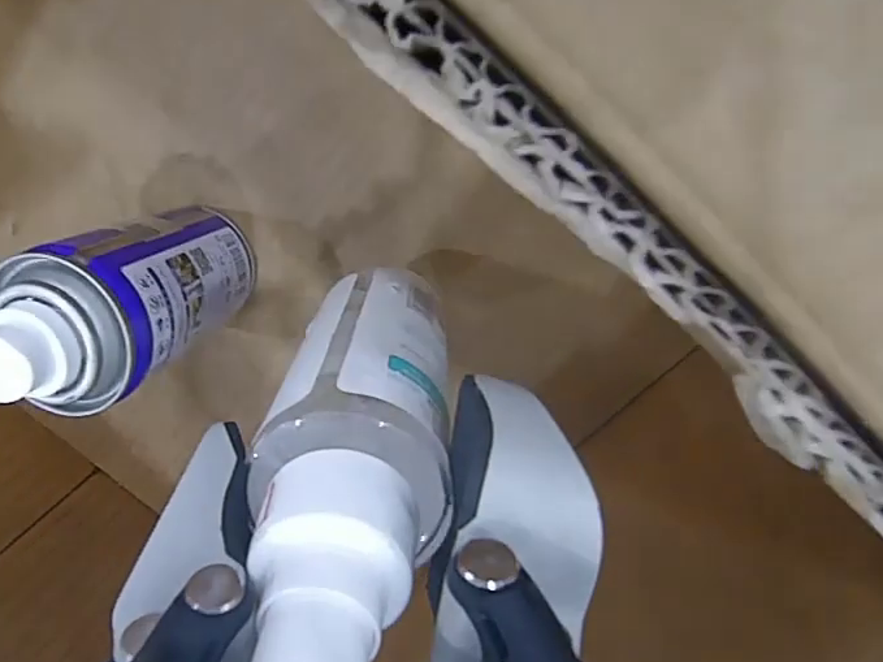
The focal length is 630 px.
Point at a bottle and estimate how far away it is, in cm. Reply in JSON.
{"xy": [79, 316], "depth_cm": 15.6}
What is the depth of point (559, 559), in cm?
9.4
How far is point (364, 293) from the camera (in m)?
0.159
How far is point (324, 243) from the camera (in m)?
0.237
